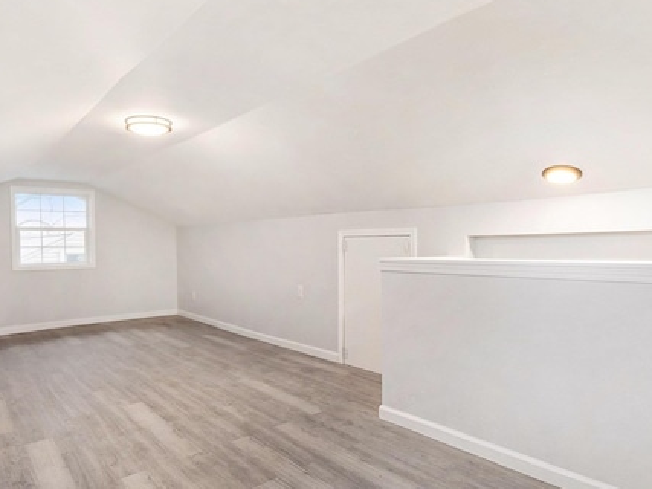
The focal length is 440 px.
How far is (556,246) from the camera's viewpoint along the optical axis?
11.2ft

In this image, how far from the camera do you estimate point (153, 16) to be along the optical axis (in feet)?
5.18

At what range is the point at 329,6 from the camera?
1.78 metres

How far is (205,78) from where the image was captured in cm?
244

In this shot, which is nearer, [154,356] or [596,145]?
[596,145]

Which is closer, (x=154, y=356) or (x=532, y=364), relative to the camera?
(x=532, y=364)

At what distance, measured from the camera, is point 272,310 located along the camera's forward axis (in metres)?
5.54

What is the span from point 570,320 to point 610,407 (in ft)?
1.41

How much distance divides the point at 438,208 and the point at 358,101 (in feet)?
4.96

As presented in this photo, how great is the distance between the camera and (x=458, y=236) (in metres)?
3.79

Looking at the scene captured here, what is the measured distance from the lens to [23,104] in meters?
2.26

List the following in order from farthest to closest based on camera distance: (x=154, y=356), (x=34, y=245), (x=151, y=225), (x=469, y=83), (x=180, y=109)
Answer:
(x=151, y=225), (x=34, y=245), (x=154, y=356), (x=180, y=109), (x=469, y=83)

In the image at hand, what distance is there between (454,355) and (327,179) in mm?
1843

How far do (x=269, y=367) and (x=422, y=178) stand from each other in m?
2.44

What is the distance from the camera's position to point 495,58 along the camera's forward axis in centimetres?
217

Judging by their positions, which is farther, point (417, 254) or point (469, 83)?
point (417, 254)

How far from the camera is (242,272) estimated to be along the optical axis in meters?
6.00

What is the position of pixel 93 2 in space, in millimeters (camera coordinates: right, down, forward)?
(-788, -821, 1375)

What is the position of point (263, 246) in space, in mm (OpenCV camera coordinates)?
(-834, 25, 5629)

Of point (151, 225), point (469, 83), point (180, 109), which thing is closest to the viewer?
point (469, 83)

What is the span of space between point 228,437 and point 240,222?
3.51m

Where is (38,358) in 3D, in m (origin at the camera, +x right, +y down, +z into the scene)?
(-3.23, 1.28, 4.62)

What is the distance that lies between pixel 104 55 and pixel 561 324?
266 centimetres
